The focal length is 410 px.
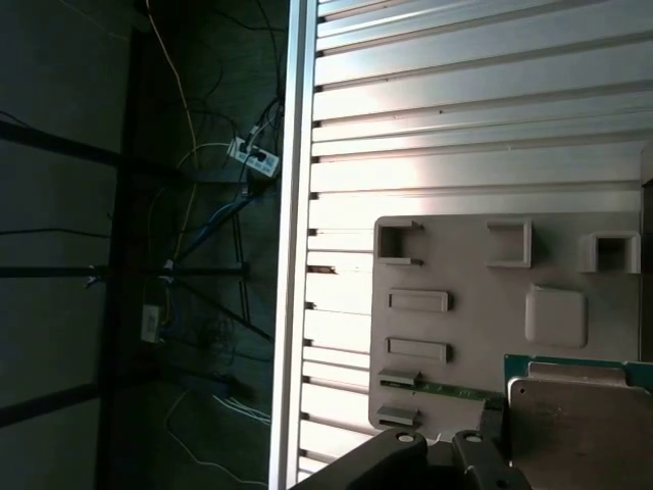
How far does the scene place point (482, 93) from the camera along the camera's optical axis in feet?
1.140

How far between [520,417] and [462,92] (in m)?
0.299

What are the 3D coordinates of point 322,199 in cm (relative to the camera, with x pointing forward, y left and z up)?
(40.1, 0.3, 5.1)

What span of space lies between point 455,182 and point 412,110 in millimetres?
79

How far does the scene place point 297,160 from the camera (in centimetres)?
41.7

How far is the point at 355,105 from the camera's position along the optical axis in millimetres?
387

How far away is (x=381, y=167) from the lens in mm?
376

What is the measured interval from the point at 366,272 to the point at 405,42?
216mm

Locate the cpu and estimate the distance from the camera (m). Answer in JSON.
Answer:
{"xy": [582, 430], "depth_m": 0.128}

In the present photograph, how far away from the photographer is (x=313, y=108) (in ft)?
1.336

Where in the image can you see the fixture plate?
(480,327)

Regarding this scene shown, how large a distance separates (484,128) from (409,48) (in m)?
0.103

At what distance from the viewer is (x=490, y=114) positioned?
34.5cm

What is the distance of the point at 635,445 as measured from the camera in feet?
0.412

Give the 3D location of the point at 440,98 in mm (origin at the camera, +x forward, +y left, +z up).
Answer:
(360, -102, 136)

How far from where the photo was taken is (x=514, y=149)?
334 millimetres
